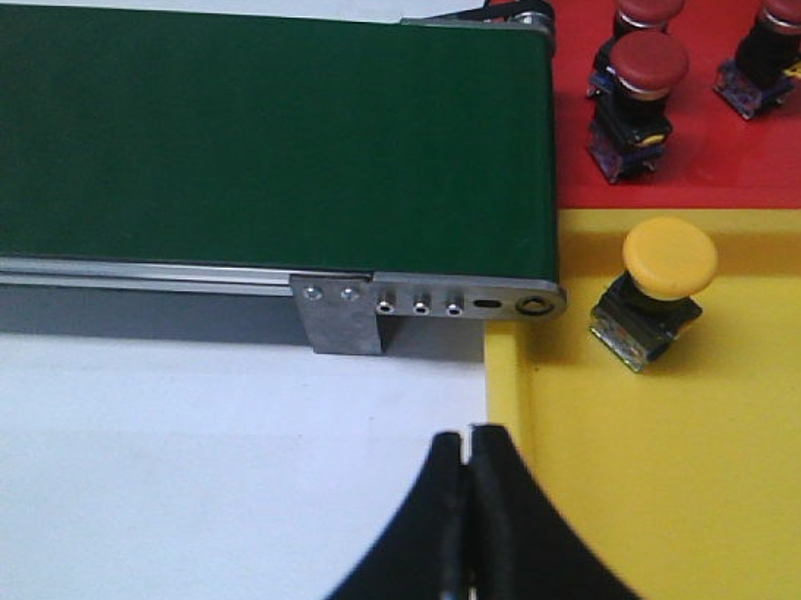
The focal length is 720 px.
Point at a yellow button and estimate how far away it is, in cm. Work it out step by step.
Location: (668, 255)
Edges: (625, 268), (714, 246)
Apparent size = √((714 − 625)² + (268 − 246)²) = 92 px
True size ≈ 3.7 cm
Depth = focal length × true size / apparent size = 720 × 3.7 / 92 = 29.0 cm
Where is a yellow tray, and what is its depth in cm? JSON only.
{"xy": [750, 480], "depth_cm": 32.3}
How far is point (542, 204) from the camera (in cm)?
31.4
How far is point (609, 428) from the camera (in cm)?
33.5
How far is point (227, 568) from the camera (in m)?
0.302
